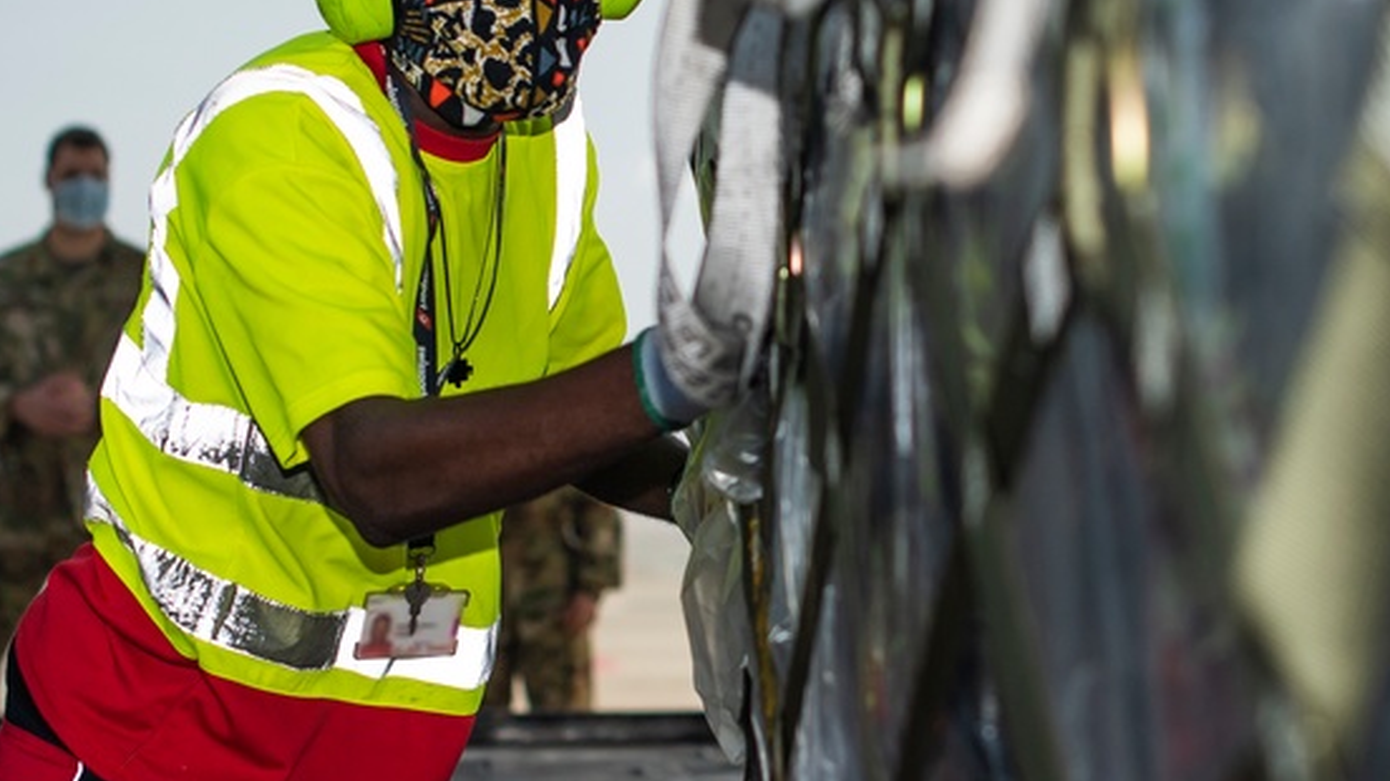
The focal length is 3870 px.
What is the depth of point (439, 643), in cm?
303.5
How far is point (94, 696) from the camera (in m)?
3.018
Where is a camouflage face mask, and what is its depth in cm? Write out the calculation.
Pixel: (494, 46)
Edge pixels: (391, 61), (598, 31)
Apparent size = sqrt((598 - 391)**2 + (61 - 31)**2) = 209 px
True size ~ 15.9 cm
Distance = focal length * true size / apparent size = 3870 * 15.9 / 209 = 294.4 cm
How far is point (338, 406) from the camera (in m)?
2.707
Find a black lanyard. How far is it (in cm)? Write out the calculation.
Pixel: (441, 258)
Edge pixels: (436, 394), (497, 134)
Apparent size = sqrt((497 - 436)**2 + (394 - 134)**2) = 267 px
True size ~ 20.9 cm
Distance = focal length * true size / apparent size = 3870 * 20.9 / 267 = 302.9 cm
